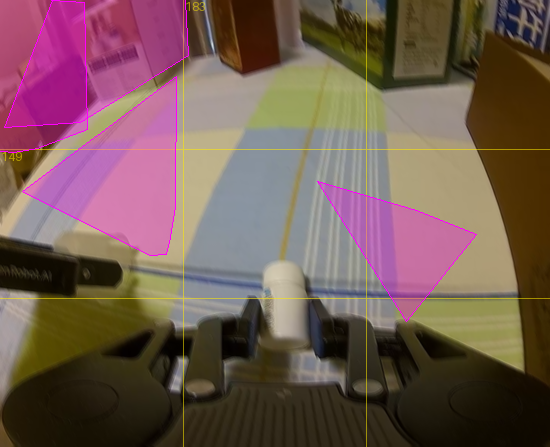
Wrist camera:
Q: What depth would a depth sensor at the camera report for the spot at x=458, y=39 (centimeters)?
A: about 32.2 cm
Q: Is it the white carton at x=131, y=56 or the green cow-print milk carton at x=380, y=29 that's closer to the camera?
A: the green cow-print milk carton
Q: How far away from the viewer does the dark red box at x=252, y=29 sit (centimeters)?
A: about 33.6 cm
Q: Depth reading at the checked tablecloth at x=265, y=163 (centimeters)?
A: about 24.9 cm
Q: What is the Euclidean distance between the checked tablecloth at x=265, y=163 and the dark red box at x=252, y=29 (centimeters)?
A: about 23.8 cm
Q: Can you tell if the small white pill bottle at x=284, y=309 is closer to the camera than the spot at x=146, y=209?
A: yes
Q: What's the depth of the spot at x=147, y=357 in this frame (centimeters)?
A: about 6.5 cm
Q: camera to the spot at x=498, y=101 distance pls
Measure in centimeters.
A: about 17.6 cm
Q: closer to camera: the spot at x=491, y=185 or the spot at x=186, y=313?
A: the spot at x=186, y=313
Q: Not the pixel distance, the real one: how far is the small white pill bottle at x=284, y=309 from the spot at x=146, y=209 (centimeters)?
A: about 16.7 cm
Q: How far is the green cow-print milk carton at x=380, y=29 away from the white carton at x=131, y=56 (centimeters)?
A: about 36.7 cm
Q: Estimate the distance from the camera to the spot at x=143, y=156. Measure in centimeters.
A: about 28.9 cm
